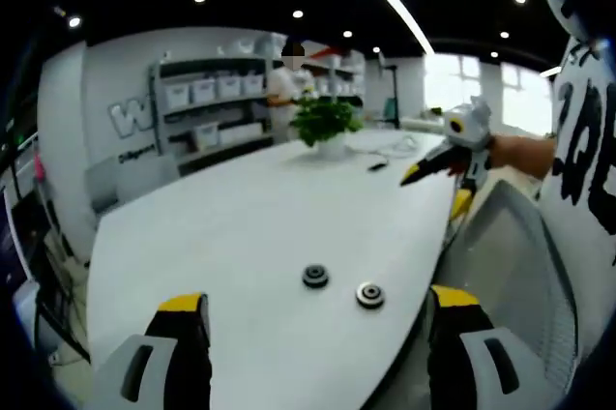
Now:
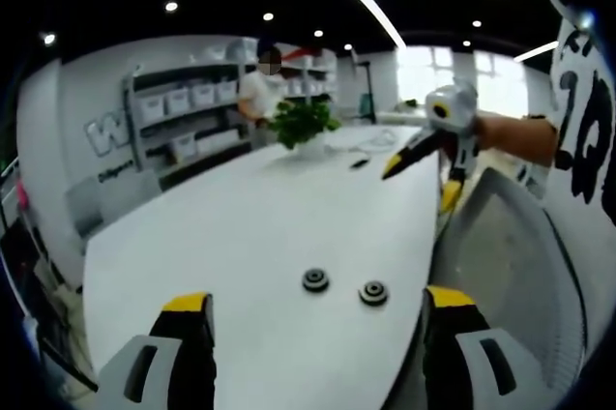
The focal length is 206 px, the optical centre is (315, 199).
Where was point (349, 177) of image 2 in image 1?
[365, 179]
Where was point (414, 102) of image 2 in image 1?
[439, 110]
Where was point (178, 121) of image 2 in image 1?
[202, 110]
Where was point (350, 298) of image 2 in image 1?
[347, 297]
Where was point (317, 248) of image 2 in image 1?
[323, 245]
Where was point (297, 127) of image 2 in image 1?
[318, 125]
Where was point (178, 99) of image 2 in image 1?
[204, 88]
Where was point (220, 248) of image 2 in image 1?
[229, 235]
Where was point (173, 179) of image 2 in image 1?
[192, 166]
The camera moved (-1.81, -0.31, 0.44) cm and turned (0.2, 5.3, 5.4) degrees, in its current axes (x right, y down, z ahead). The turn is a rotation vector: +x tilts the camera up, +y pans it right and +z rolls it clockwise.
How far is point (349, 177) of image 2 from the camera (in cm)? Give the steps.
Match in image 1: (365, 179)
Lens distortion: small
Corrected for the turn = (365, 179) rotated by (-0.2, -5.3, -5.4) degrees = (343, 176)
Shift in x = 343 − 349 = -6 px, too small to triangulate
Depth ≈ 74.6 cm
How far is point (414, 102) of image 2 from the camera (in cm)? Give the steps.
Match in image 1: (439, 110)
Lens distortion: too large to triangulate
Depth ≈ 373.0 cm
